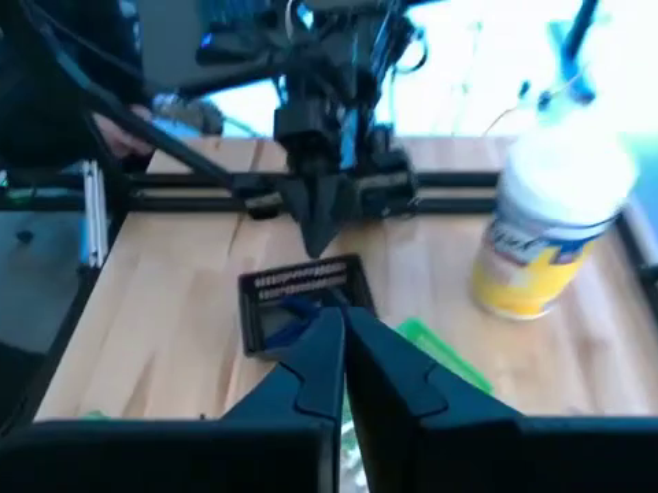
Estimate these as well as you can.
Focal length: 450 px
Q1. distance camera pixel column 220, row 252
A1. 26.5 in

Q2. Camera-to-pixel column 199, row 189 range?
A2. 29.7 in

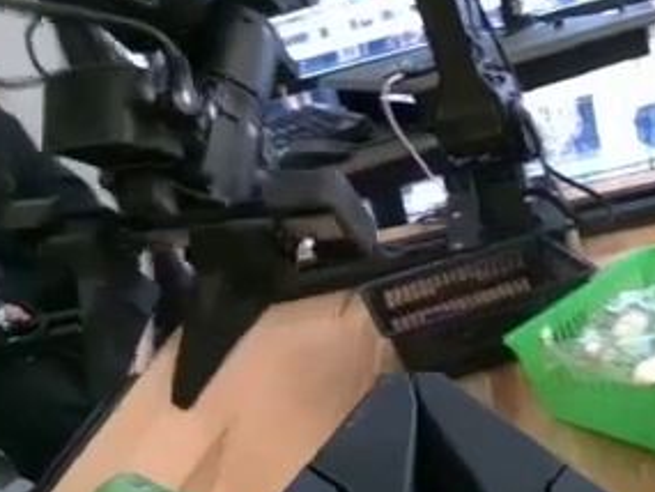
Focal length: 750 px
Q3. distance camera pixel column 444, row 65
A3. 25.8 in

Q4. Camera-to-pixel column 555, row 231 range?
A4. 28.0 in

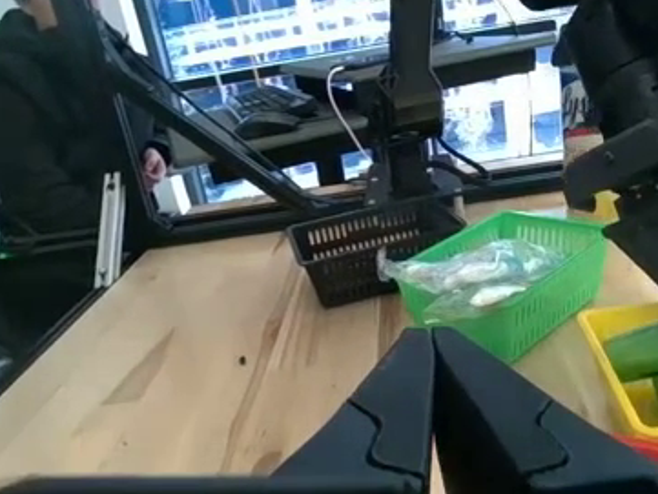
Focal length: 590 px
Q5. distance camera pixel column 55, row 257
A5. 34.1 in

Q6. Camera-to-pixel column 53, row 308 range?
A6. 35.4 in

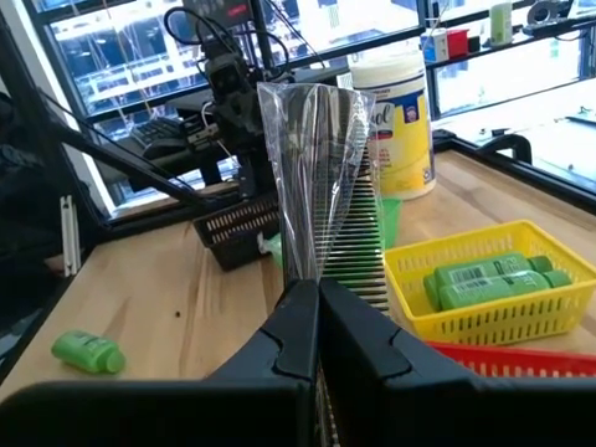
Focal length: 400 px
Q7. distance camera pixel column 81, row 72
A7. 130.4 in

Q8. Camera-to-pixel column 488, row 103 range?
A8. 149.3 in

